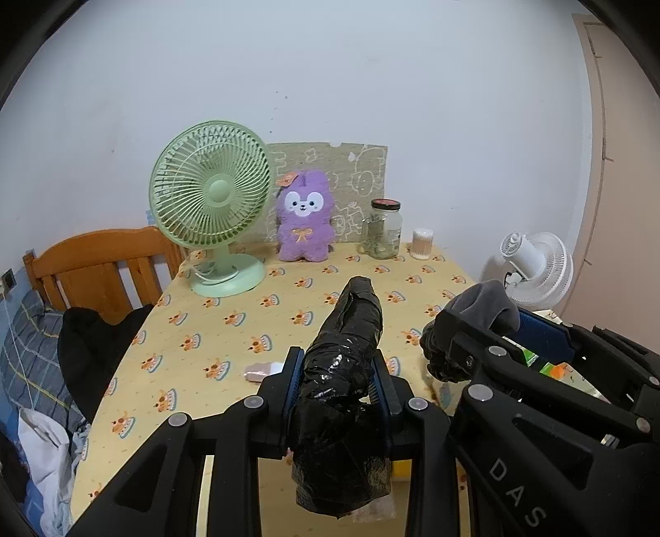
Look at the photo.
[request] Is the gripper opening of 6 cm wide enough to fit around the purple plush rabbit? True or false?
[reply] False
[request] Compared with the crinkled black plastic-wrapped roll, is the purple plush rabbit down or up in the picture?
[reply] Up
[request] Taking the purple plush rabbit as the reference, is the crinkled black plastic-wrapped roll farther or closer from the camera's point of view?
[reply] Closer
